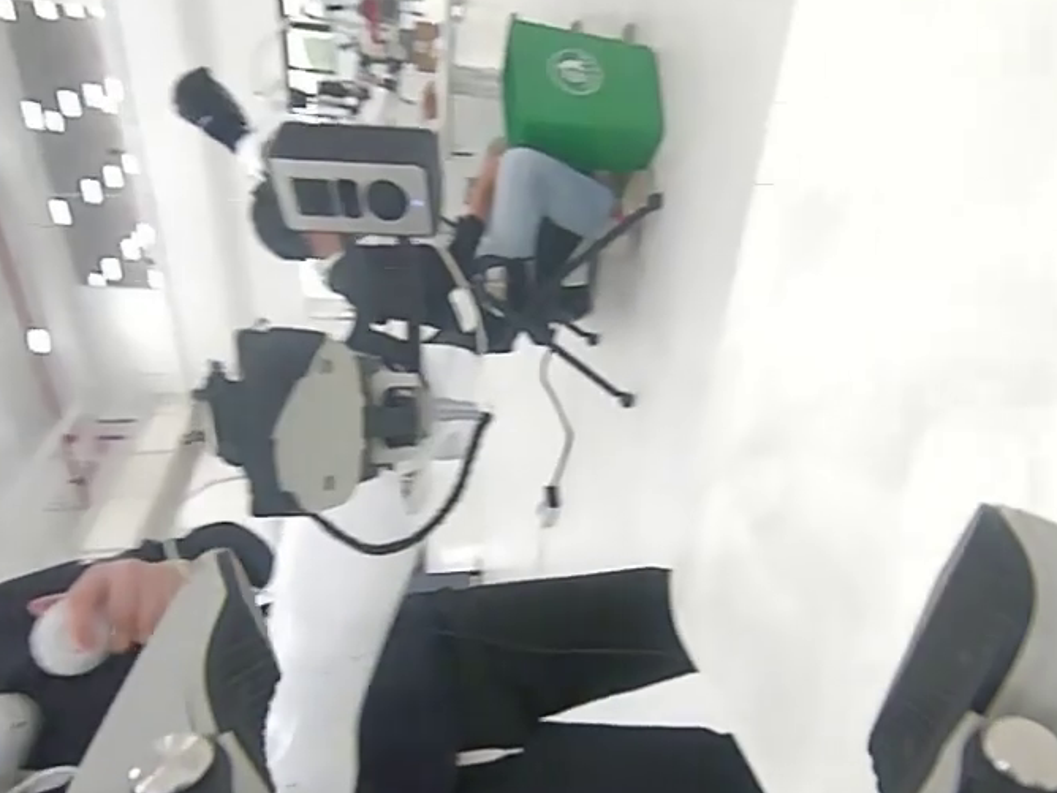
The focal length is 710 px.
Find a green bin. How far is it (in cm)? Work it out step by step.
Location: (579, 97)
Edges: (502, 84), (662, 117)
Apparent span = sqrt((662 - 502)^2 + (117 - 84)^2) = 163 px
Real span: about 48.6 cm
Depth = focal length * real span / apparent span = 710 * 48.6 / 163 = 211.7 cm
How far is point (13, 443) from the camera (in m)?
6.065
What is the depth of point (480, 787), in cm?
75.4
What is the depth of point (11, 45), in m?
5.780
